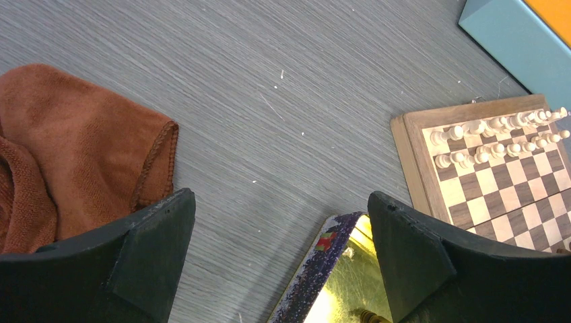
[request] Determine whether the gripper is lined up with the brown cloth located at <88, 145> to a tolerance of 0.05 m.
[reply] no
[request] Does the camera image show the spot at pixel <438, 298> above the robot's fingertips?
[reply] no
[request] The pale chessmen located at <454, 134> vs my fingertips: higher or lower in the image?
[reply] higher
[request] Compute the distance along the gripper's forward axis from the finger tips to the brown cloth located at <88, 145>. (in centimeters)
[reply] 5.0 cm
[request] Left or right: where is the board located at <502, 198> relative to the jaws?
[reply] right
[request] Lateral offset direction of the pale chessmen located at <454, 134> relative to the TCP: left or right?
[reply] right
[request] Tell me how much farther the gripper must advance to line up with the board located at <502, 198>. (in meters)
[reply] 0.111 m
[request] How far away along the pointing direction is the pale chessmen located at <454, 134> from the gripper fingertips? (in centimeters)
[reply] 15.7 cm
